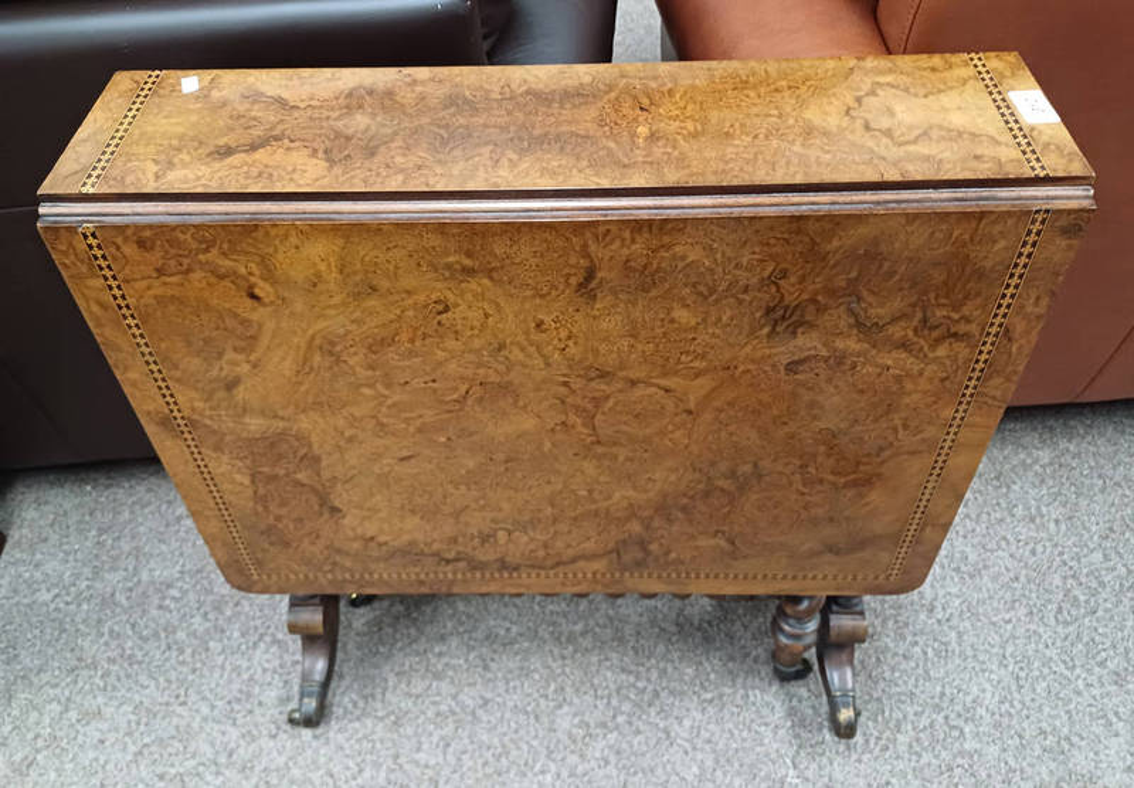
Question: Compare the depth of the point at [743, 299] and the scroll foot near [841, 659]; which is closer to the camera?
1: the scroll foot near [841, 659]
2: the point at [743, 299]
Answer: 2

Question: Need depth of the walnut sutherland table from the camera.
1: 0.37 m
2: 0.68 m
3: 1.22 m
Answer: 3

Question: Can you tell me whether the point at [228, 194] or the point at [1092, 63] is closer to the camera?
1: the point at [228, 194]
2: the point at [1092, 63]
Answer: 1

